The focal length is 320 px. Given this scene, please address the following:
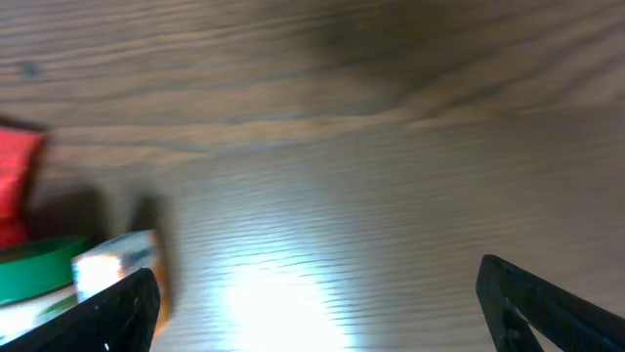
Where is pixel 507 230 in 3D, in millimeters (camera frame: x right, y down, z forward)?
(141, 40, 225)

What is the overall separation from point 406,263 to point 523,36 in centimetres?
17.5

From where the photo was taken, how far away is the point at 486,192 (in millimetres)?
223

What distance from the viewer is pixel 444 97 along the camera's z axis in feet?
0.714

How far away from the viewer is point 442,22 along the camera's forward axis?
0.698 feet

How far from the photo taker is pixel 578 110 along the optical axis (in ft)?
0.703

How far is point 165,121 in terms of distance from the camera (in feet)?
0.751

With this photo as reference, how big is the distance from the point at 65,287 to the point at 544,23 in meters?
0.356

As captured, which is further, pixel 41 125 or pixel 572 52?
pixel 41 125

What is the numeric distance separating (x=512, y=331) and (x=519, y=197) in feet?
0.563

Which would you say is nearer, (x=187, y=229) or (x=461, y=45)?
(x=461, y=45)

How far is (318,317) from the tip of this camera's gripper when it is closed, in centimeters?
16.1

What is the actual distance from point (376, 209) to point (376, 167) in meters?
0.030

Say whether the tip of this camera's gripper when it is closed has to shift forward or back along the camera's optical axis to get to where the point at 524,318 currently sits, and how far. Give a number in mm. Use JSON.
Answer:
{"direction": "back", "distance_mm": 19}

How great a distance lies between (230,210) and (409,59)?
0.165m

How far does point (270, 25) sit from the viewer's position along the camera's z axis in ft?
0.717

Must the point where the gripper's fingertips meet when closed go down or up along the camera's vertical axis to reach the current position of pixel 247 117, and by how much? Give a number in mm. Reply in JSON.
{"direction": "up", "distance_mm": 75}

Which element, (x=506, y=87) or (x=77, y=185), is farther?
(x=77, y=185)

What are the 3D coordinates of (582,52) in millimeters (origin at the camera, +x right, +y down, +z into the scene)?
(183, -82, 210)

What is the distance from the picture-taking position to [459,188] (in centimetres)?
22.3

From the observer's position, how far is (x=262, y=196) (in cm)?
23.1

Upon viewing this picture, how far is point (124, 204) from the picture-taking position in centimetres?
23.6

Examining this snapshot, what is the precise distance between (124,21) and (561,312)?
0.914ft

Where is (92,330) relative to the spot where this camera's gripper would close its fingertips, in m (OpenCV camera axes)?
(-0.047, -0.001, -0.026)

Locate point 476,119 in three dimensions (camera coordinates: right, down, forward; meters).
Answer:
(0.115, -0.038, 0.218)
